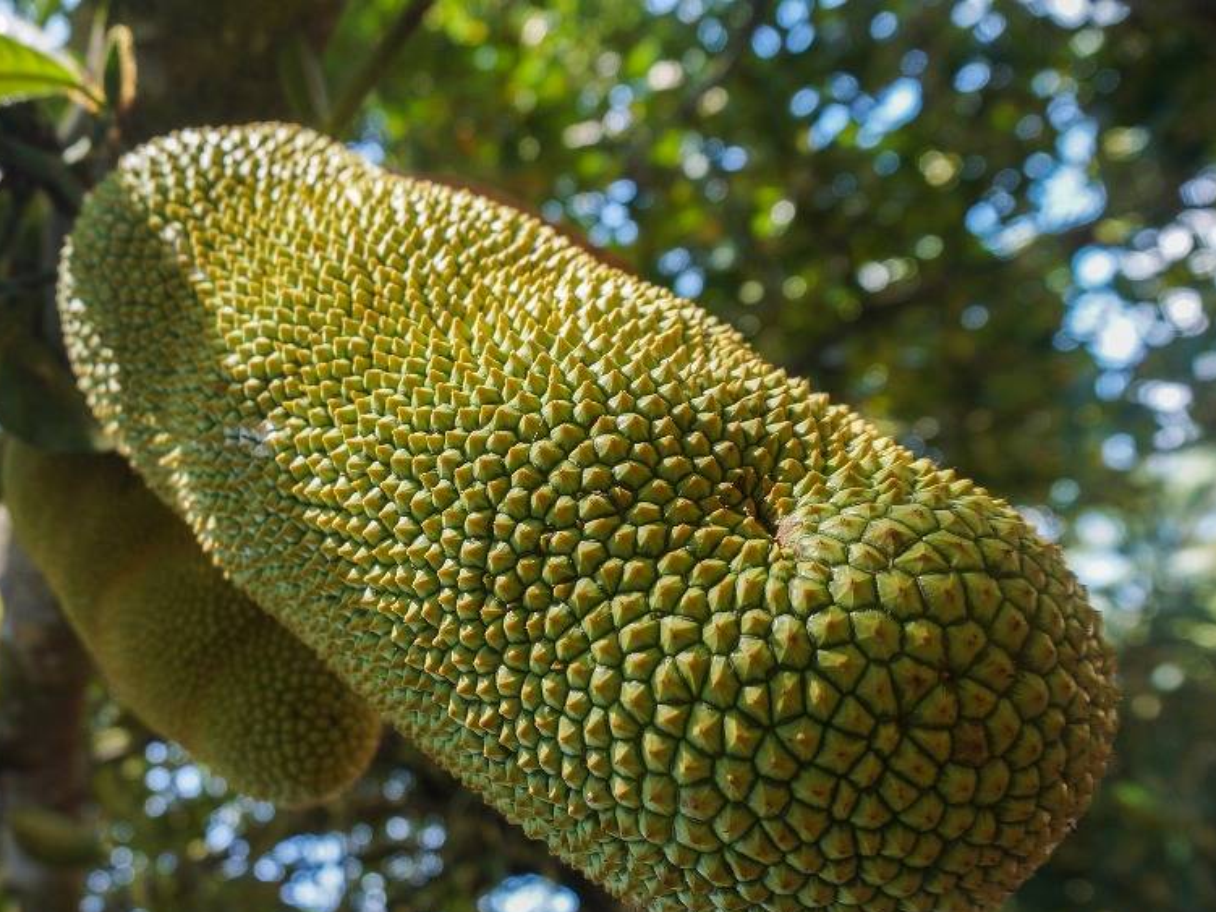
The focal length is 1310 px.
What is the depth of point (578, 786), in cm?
39.0
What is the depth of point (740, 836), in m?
0.37
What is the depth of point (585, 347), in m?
0.42
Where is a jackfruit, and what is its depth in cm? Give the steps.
Position in the image: (596, 548)
Edges: (91, 208), (1045, 846)
Span in pixels = √((1045 − 91)² + (846 − 208)²) = 1148 px
True span ≈ 34.8 cm
Distance = focal length × true span ÷ span in pixels = 1310 × 34.8 ÷ 1148 = 39.7 cm
